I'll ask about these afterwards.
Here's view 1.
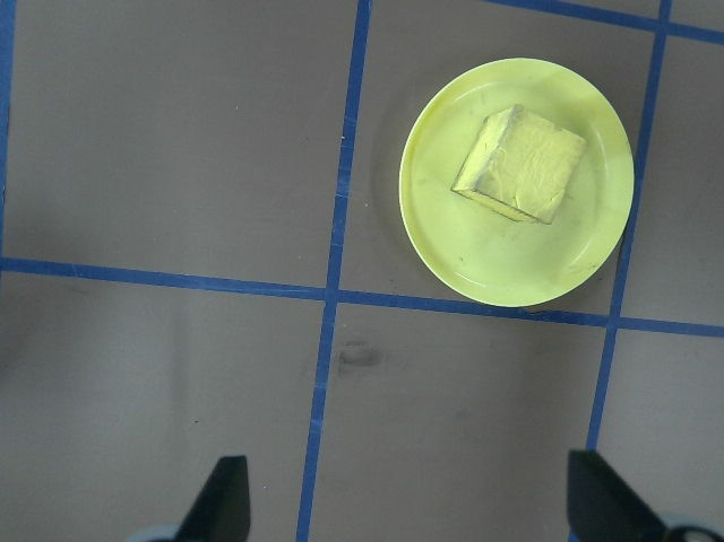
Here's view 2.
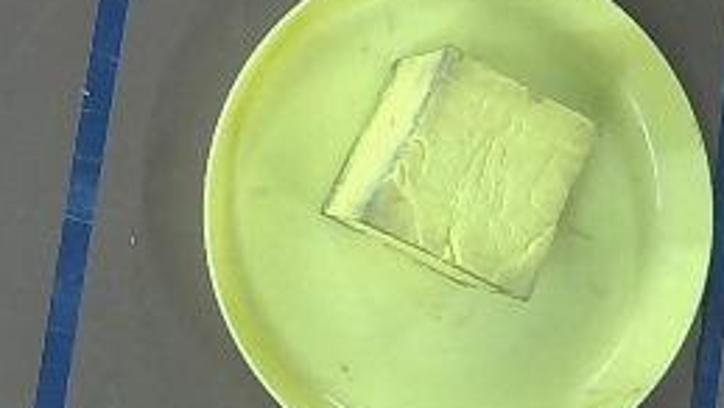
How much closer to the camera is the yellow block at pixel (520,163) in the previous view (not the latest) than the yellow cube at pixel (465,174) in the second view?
5.6 centimeters
